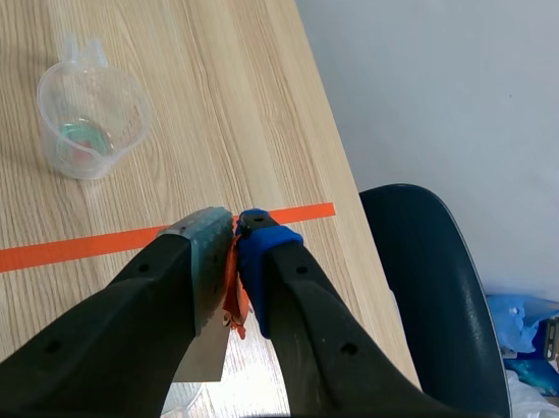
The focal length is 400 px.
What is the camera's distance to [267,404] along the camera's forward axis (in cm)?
43.8

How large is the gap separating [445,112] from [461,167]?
0.766ft

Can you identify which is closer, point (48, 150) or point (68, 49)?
point (48, 150)

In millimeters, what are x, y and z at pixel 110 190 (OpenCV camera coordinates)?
(-176, -19, 411)

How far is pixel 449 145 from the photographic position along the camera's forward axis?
45.86 inches

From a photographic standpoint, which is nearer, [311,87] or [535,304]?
[311,87]

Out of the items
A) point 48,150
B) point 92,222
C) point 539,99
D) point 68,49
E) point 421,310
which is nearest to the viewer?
point 48,150

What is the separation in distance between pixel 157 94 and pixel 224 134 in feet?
0.310

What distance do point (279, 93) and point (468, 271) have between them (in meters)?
0.395

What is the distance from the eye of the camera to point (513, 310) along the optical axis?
1719 millimetres

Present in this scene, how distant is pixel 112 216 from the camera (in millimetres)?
403

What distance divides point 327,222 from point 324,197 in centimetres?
3.7

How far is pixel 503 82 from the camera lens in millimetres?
958

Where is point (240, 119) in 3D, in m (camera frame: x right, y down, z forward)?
(-0.052, -0.120, 0.536)

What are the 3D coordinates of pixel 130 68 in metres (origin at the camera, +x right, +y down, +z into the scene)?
(-0.175, -0.165, 0.465)

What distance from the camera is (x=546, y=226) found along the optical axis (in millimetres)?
1367

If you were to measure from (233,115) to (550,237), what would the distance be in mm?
1368

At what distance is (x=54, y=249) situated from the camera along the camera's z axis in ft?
1.195

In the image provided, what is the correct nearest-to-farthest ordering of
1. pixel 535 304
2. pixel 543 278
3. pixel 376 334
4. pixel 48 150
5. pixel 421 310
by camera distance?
pixel 48 150 < pixel 376 334 < pixel 421 310 < pixel 543 278 < pixel 535 304

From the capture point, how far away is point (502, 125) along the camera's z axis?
1061 millimetres

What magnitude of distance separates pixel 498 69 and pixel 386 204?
555 mm

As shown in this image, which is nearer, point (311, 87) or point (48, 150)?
point (48, 150)

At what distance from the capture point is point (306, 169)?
57.8 centimetres
